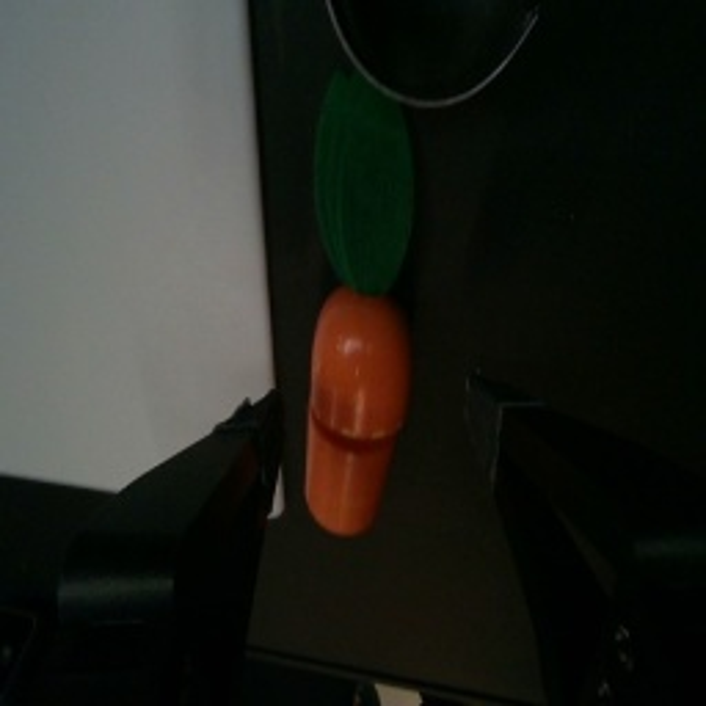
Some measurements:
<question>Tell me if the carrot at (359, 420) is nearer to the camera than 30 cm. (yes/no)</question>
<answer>yes</answer>
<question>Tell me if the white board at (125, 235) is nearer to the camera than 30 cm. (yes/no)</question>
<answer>yes</answer>
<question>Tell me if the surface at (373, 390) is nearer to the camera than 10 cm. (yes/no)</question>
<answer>no</answer>
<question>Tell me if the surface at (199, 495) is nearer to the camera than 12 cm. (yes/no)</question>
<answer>yes</answer>
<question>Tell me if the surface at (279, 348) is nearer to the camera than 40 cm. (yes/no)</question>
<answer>yes</answer>
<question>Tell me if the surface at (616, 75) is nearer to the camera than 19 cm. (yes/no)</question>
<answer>yes</answer>
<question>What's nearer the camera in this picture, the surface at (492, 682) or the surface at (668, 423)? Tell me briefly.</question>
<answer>It looks like the surface at (668, 423) is nearer.</answer>
